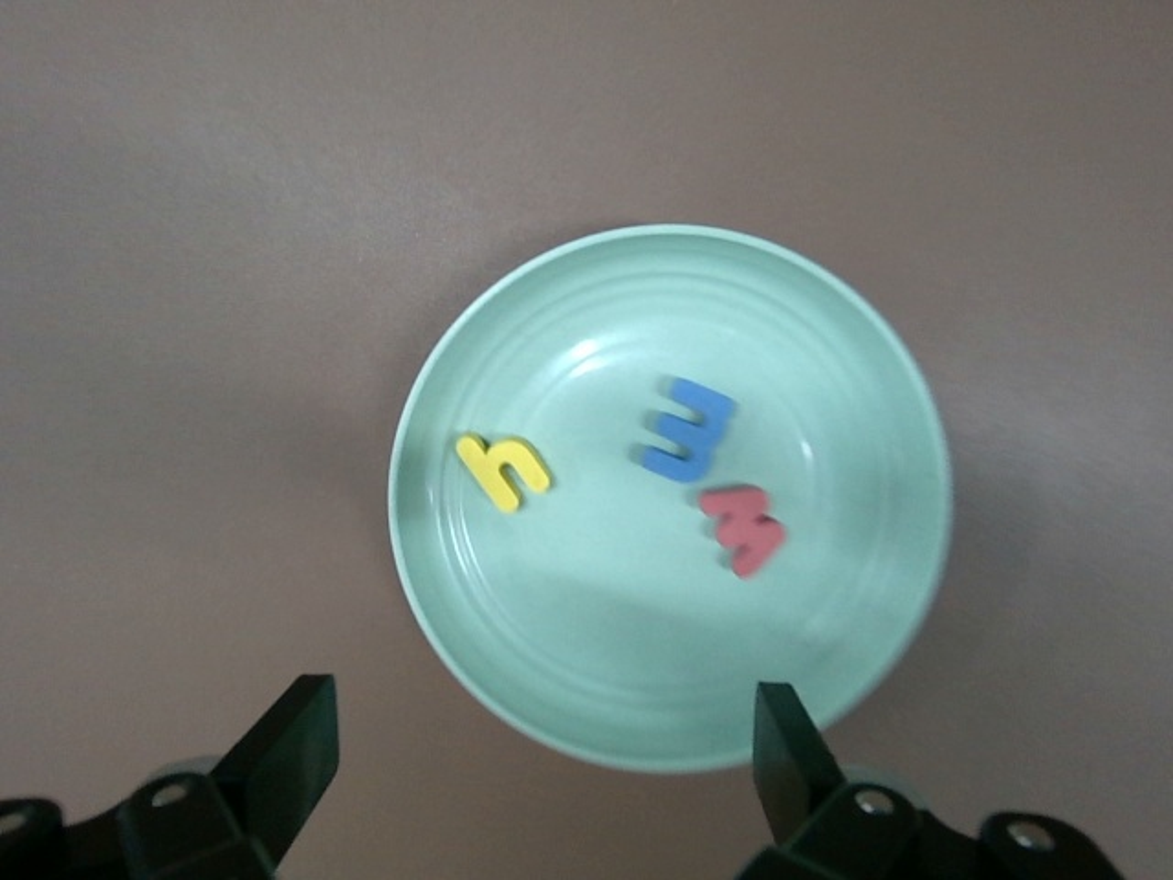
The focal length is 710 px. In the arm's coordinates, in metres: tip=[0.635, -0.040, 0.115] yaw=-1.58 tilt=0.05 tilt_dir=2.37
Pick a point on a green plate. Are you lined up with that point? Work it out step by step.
Green plate: at (592, 615)
Going straight down, the gripper lands at: (577, 568)
Error right in the picture ≈ 0.006 m
Error up in the picture ≈ -0.019 m
Picture right, in the arm's axes = (cos(yaw), sin(yaw)) = (cos(-1.58), sin(-1.58)) = (-0.009, -1.000)
Picture up, in the arm's axes = (-sin(yaw), cos(yaw)) = (1.000, -0.009)
Move = error right × picture right + error up × picture up = 0.006 × (-0.009, -1.000) + (-0.019) × (1.000, -0.009) = (-0.019, -0.006) m
Goal = tip + move = (0.635, -0.040) + (-0.019, -0.006) = (0.616, -0.046) m
Length of the move = √((-0.019)² + (-0.006)²) = 0.01992 m
Lined up (within 0.02 m)? 0.01992 < 0.02, so yes
